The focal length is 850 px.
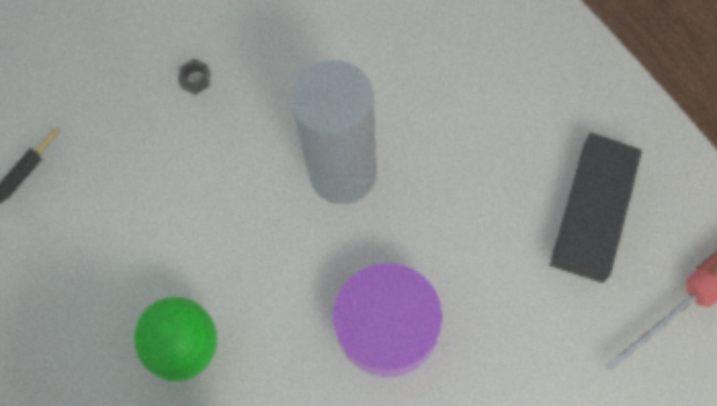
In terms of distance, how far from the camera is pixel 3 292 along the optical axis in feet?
1.388

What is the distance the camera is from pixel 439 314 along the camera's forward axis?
38.6 cm

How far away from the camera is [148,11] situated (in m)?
0.479

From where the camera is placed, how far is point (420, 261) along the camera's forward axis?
420mm

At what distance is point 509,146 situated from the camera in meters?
0.439

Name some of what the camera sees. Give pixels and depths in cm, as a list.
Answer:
- screwdriver (711, 279): 39.0 cm
- cylinder (388, 318): 38.7 cm
- ball (175, 339): 37.1 cm

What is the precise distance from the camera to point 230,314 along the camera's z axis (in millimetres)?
414
